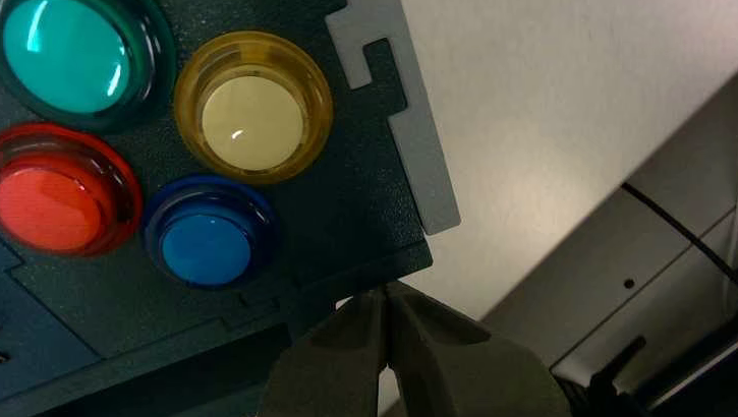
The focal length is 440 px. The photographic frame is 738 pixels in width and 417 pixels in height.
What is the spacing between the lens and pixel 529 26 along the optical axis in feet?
0.611

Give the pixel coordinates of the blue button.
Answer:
(209, 239)

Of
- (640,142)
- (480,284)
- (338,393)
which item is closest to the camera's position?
(338,393)

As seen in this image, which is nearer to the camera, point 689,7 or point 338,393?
point 338,393

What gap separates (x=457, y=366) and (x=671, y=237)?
0.401 m

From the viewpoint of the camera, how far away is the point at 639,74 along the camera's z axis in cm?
20.7

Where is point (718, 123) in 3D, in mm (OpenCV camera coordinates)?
(302, -74, 392)

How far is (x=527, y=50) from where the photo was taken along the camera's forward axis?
19.2 cm

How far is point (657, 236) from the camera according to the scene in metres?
0.401

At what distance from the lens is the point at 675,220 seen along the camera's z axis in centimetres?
38.4

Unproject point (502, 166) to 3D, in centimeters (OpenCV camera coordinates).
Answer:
(6.5, -2.1, 22.0)

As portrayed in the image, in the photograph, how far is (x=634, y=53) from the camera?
20.1 cm

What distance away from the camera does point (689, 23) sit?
0.653 feet

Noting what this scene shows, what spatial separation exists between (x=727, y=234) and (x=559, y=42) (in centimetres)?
29.0

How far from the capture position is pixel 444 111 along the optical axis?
19.9cm

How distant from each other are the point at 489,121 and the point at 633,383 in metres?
0.291

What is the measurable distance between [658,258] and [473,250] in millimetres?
251

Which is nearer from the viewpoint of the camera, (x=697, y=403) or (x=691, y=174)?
(x=697, y=403)
